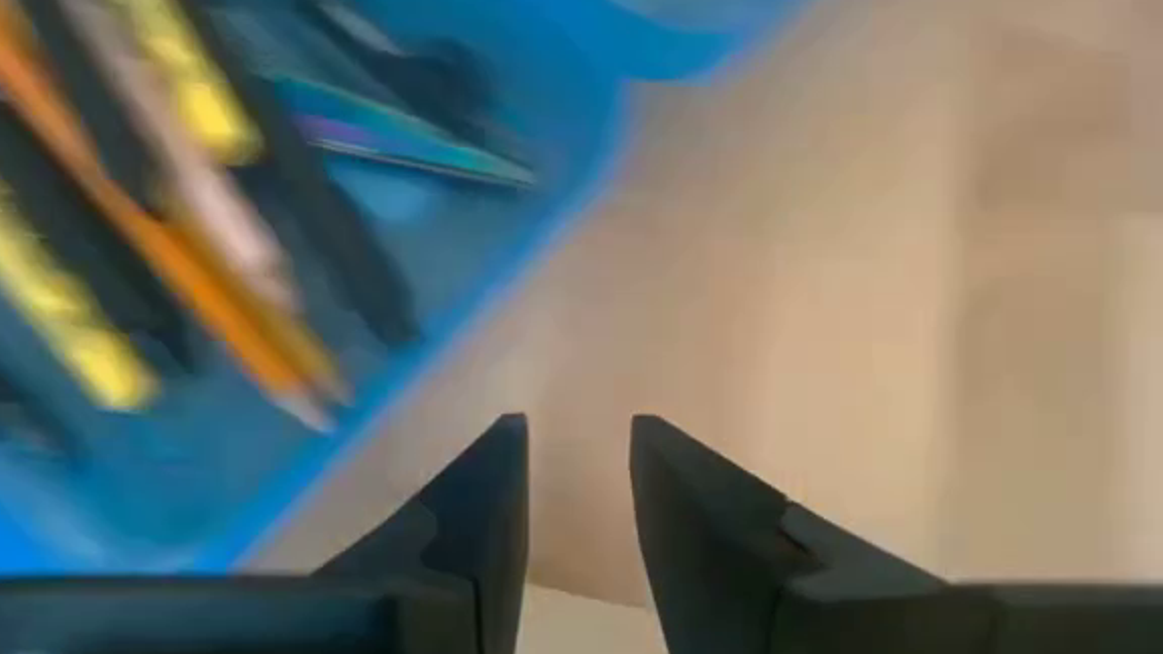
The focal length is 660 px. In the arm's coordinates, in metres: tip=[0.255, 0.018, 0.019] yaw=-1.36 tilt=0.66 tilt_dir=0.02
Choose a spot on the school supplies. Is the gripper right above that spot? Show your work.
School supplies: pixel (116, 210)
Where the gripper would land: (546, 479)
Error right in the picture ≈ -0.082 m
Error up in the picture ≈ 0.043 m
Picture right, in the arm's axes = (cos(yaw), sin(yaw)) = (cos(-1.36), sin(-1.36)) = (0.209, -0.978)
Picture up, in the arm's axes = (-sin(yaw), cos(yaw)) = (0.978, 0.209)
Move = error right * picture right + error up * picture up = -0.082 * (0.209, -0.978) + 0.043 * (0.978, 0.209) = (0.025, 0.089) m
Goal = tip + move = (0.255, 0.018) + (0.025, 0.089) = (0.280, 0.107) m
Length of the move = sqrt(0.025^2 + 0.089^2) = 0.092 m
Lined up (within 0.02 m)? 0.092 >= 0.02, so no
